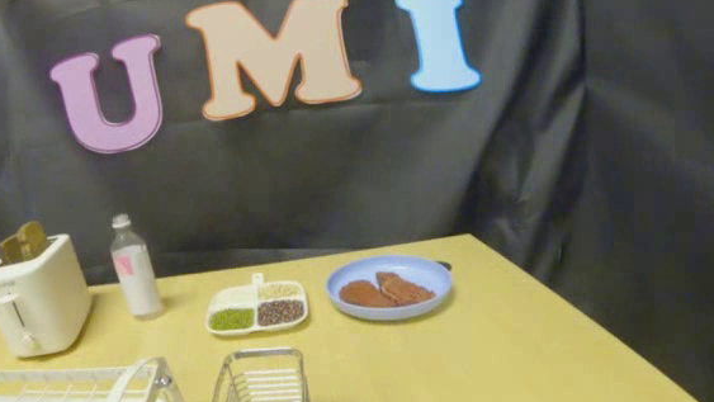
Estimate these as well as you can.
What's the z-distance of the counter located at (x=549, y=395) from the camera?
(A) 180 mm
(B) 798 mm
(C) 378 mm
C
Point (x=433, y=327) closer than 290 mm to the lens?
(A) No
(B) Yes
A
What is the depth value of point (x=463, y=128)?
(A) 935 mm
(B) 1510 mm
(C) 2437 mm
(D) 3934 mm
A
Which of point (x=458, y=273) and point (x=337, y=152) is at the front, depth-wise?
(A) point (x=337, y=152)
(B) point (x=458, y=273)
B
